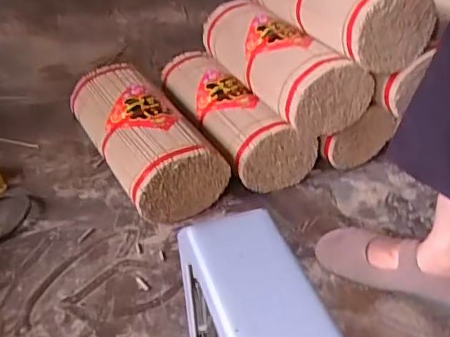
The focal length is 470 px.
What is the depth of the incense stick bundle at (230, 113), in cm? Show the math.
Opposite edges: (163, 68), (303, 178)
Actual span ≈ 31.9 cm
Span in the image = √((303 − 163)² + (178 − 68)²) = 178 px
Depth = focal length × actual span / span in the image = 470 × 31.9 / 178 = 84.2 cm
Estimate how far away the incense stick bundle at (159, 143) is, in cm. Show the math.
Opposite edges: (101, 67), (199, 213)
Actual span ≈ 29.0 cm
Span in the image = √((199 − 101)² + (213 − 67)²) = 176 px
Depth = focal length × actual span / span in the image = 470 × 29.0 / 176 = 77.4 cm
